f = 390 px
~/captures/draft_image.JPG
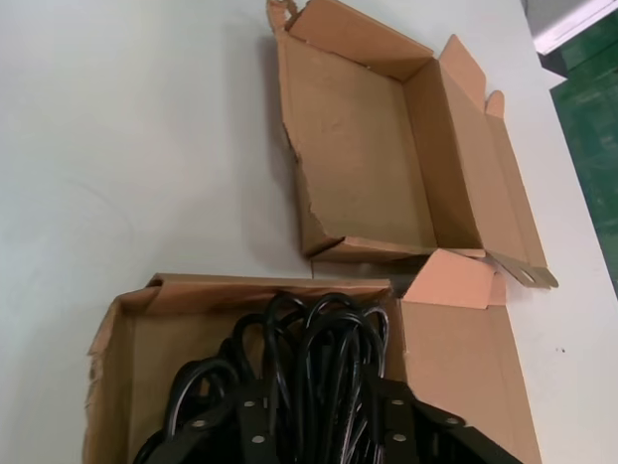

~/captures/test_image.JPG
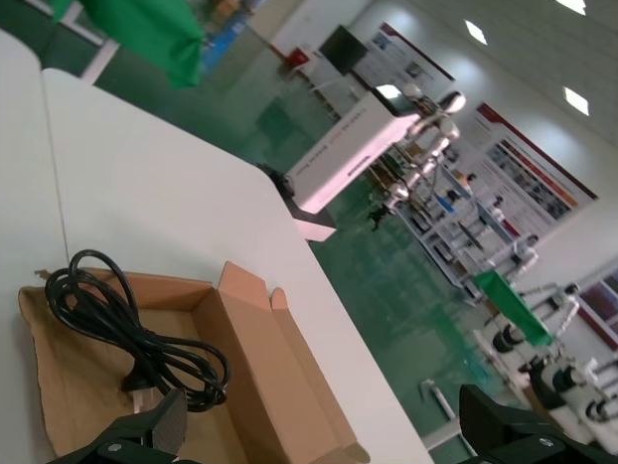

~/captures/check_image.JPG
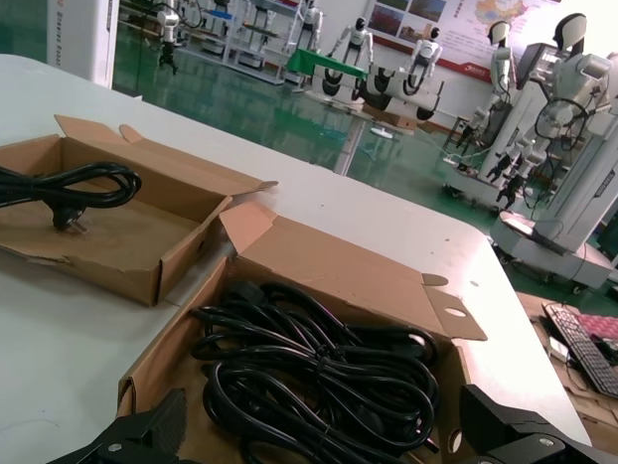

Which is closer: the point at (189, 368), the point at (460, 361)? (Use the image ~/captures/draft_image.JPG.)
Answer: the point at (189, 368)
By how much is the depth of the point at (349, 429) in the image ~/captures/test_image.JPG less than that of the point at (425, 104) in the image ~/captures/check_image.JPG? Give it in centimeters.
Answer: 114.7cm
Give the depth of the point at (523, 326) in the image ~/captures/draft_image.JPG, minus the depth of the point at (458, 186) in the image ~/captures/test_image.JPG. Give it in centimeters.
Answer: -453.2cm
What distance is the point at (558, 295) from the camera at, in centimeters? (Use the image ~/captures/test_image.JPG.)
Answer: ~413.7cm
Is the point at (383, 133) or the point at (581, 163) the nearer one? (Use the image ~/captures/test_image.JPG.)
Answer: the point at (383, 133)
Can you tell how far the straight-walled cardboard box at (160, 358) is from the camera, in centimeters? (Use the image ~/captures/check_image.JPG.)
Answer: ~27.6cm
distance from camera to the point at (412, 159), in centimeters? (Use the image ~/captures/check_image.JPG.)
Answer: ~409.3cm
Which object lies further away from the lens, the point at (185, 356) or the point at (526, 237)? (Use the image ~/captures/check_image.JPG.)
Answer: the point at (526, 237)
